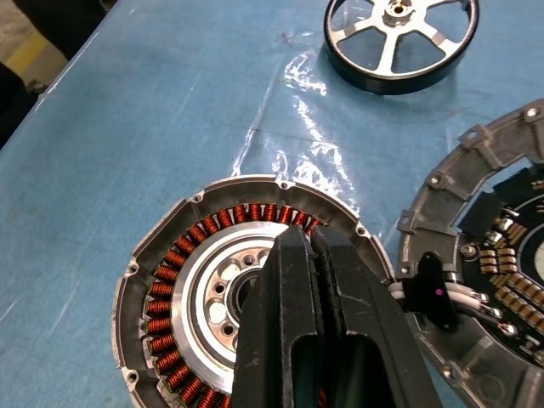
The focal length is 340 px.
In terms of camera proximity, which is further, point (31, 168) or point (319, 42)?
point (319, 42)

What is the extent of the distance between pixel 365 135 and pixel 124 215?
0.134m

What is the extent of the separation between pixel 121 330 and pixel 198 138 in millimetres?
106

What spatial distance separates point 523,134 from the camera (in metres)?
0.110

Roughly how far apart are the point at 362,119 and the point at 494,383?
0.137m

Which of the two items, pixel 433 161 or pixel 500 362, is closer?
pixel 500 362

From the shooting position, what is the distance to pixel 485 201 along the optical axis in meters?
0.123

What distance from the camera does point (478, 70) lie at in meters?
0.202

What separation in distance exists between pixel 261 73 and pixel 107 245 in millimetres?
132

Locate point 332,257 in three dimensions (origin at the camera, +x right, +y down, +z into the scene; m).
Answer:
(0.014, 0.011, 0.074)

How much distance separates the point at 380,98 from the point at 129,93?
14.9 cm

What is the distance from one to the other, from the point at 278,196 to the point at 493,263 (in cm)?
8.3

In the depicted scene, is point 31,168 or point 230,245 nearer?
point 230,245

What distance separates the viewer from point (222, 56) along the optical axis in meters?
0.212

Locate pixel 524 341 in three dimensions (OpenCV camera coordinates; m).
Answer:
(0.079, 0.041, 0.102)

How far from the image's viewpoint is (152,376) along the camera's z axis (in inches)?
4.65

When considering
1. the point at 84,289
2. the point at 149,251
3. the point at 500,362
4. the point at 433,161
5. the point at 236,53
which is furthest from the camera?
the point at 236,53

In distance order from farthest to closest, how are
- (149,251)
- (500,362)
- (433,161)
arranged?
1. (433,161)
2. (149,251)
3. (500,362)

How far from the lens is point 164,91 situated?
0.200 metres

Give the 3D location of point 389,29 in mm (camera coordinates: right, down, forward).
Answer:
(70, -103, 191)

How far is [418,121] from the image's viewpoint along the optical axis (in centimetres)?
18.7

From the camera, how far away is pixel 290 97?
0.197m

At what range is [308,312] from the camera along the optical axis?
0.062 m
